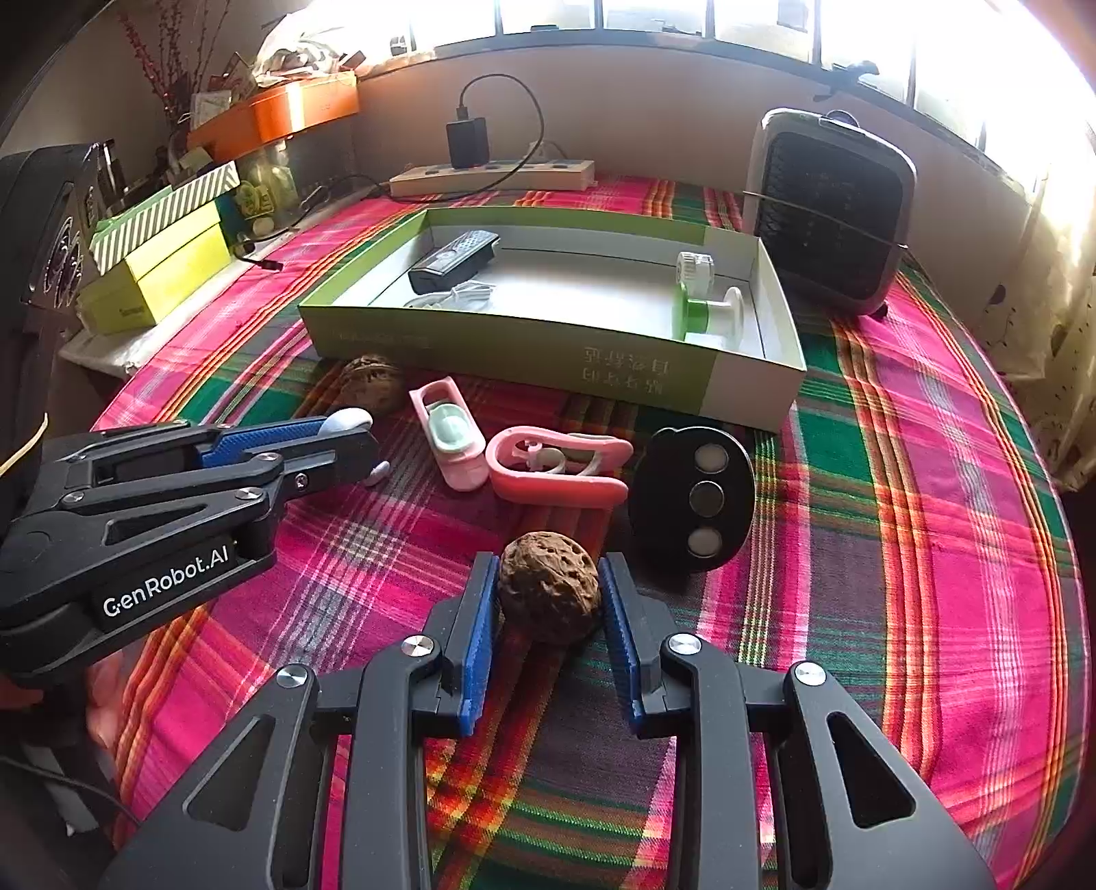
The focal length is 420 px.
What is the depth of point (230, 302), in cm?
29.5
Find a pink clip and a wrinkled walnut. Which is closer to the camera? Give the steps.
Pink clip: pixel (542, 480), depth ≈ 13.3 cm
Wrinkled walnut: pixel (549, 594), depth ≈ 10.0 cm
Compare the depths: 10.0 < 13.3
Closer: wrinkled walnut
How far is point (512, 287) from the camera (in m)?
0.243
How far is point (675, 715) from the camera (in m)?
0.065
